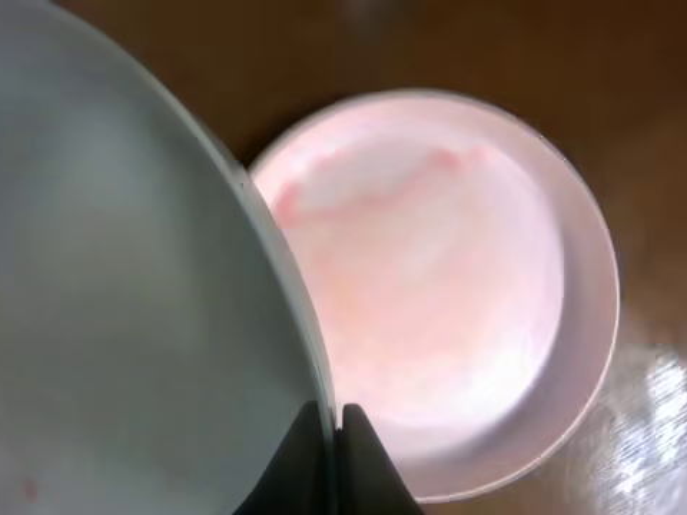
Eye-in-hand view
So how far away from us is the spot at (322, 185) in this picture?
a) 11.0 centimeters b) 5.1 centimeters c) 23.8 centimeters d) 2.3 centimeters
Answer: c
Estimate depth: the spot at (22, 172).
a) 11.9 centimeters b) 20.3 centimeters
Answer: a
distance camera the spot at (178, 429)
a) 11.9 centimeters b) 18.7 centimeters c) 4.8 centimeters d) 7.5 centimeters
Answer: a
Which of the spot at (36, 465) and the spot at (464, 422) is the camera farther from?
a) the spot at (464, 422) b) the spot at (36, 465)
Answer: a
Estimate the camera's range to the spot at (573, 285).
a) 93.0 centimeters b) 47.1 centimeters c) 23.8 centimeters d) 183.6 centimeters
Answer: c
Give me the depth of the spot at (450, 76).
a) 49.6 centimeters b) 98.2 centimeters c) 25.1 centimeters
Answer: c
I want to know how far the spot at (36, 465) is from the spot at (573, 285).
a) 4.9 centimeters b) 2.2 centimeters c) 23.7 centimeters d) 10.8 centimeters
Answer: c
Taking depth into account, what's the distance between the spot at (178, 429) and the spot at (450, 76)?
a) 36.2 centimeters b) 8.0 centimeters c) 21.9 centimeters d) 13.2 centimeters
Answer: c
